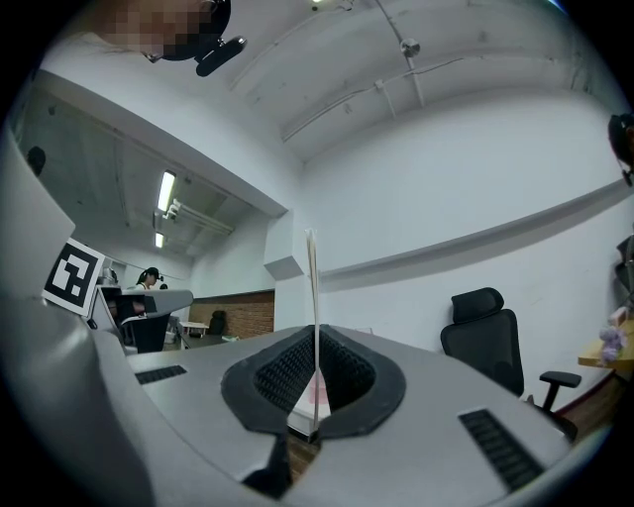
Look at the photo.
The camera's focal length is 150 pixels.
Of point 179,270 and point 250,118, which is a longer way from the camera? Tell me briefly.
Point 179,270 lies farther out.
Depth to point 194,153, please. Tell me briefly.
The camera is 80 centimetres from point 194,153.
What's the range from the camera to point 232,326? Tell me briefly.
Point 232,326 sits about 219 centimetres away.
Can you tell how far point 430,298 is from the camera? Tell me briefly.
Close to 83 centimetres.
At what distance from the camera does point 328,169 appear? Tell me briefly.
164 centimetres.
